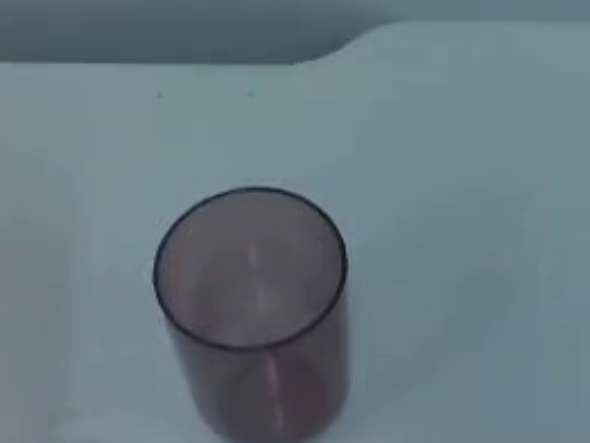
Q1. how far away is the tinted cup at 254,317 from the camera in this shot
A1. 22.0 inches from the camera.

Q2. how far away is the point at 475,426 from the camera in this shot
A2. 21.8 inches from the camera.

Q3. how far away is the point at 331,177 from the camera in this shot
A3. 25.2 inches from the camera.

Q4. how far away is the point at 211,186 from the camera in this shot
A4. 25.2 inches from the camera.

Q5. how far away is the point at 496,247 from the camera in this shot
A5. 23.9 inches from the camera.

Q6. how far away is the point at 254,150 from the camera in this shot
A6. 25.7 inches from the camera.

